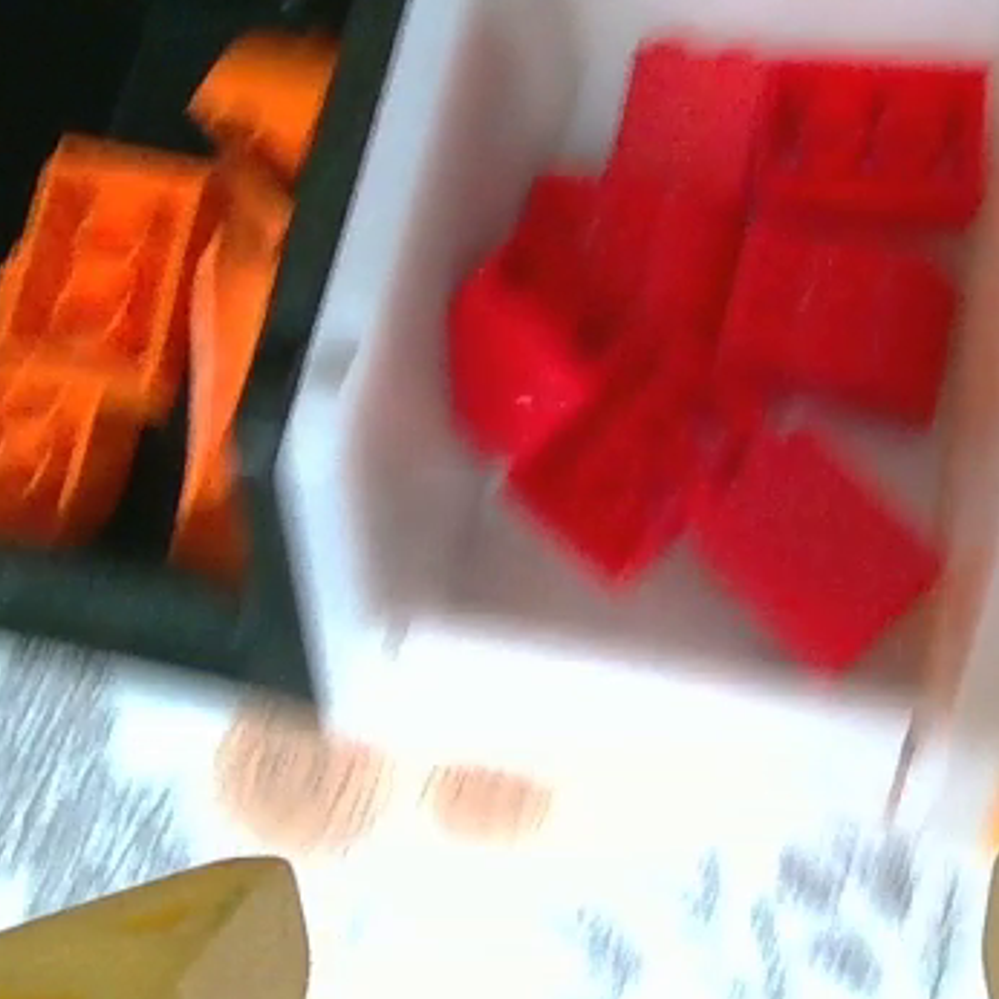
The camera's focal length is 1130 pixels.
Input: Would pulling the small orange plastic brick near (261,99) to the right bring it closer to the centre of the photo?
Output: yes
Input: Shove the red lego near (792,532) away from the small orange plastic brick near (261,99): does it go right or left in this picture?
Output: right
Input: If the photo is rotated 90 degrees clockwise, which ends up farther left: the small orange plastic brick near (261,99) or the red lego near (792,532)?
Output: the red lego
